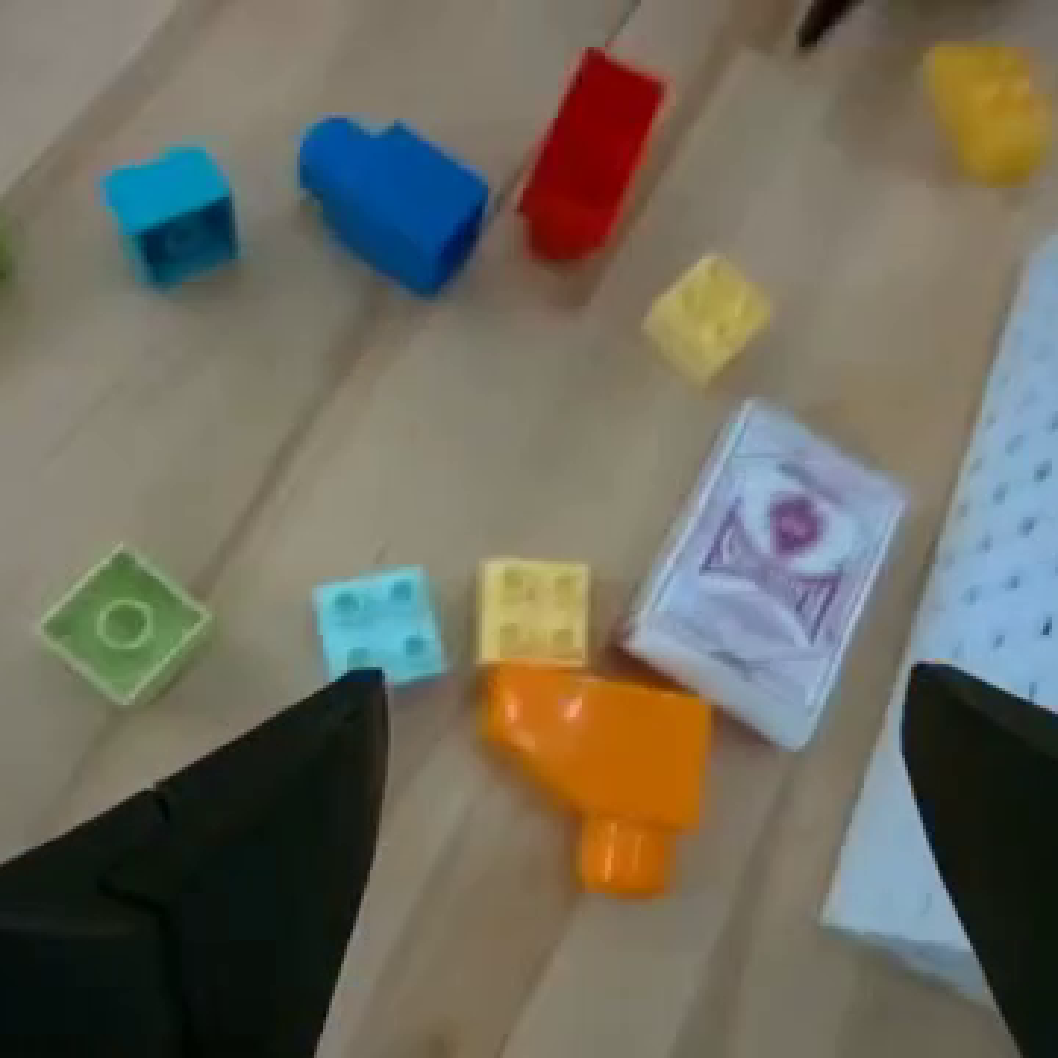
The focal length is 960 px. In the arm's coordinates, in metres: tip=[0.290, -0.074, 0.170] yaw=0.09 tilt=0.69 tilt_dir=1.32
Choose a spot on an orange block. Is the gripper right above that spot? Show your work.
Orange block: pixel (601, 747)
Where the gripper would land: (436, 776)
Error right in the image ≈ 0.041 m
Error up in the image ≈ 0.007 m
Image right, in the arm's axes = (cos(yaw), sin(yaw)) = (cos(0.09), sin(0.09)) = (0.996, 0.090)
Image up, in the arm's axes = (-sin(yaw), cos(yaw)) = (-0.090, 0.996)
Move = error right × image right + error up × image up = 0.041 × (0.996, 0.090) + 0.007 × (-0.090, 0.996) = (0.040, 0.011) m
Target = tip + move = (0.290, -0.074) + (0.040, 0.011) = (0.330, -0.063) m
Distance to move = √(0.040² + 0.011²) = 0.041 m
Lined up (within 0.02 m)? 0.041 ≥ 0.02, so no
